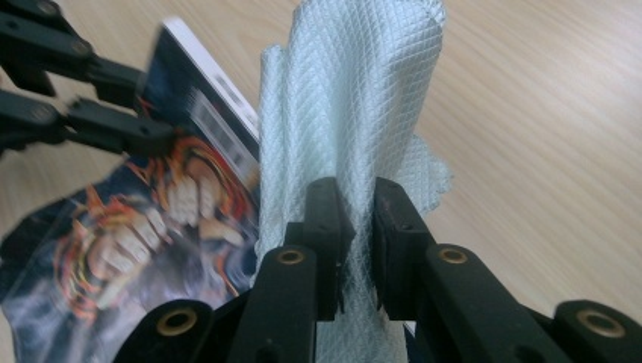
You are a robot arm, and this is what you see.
### I want to know how far pixel <623, 263> is from pixel <350, 133>. In centimetres, please. Number only.
17.1

### Tell me the distance between the camera and pixel <623, 263>. In centimetres, please. Number only.
16.5

### How far does pixel <123, 61> lie from the point of view of this shot? In centimetres, please. Number only.
25.0

### How far is pixel <123, 61> from pixel <371, 18>? In centimetres, please. Number only.
23.2

